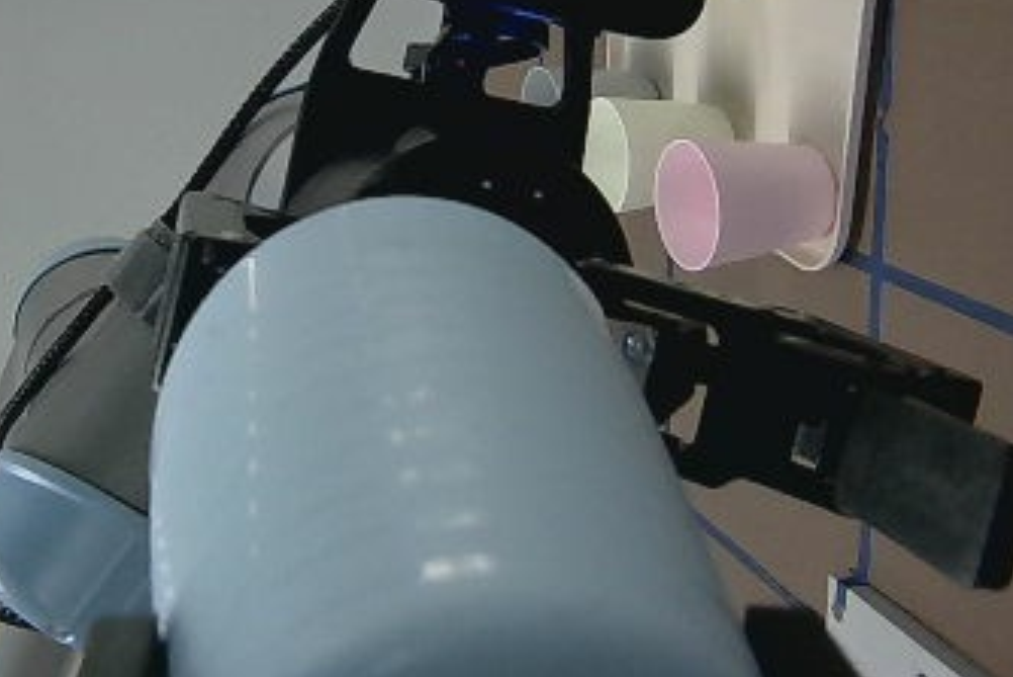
Q1. Find the true width of the cup seen at (729,201). Answer in m. Use a full sentence.
A1. For the cup seen at (729,201), the width is 0.064 m.

